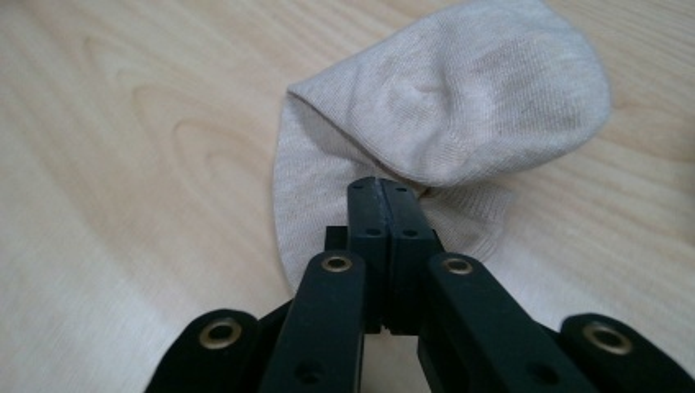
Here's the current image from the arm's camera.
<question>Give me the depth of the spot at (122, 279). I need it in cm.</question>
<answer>10.8 centimetres.</answer>
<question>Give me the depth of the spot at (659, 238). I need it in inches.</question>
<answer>4.4 inches.</answer>
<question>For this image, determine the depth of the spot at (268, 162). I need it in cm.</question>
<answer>12.8 centimetres.</answer>
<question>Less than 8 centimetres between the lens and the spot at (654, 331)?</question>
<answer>No.</answer>
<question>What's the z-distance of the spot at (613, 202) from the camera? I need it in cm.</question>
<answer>11.8 centimetres.</answer>
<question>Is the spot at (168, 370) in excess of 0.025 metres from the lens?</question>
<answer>Yes.</answer>
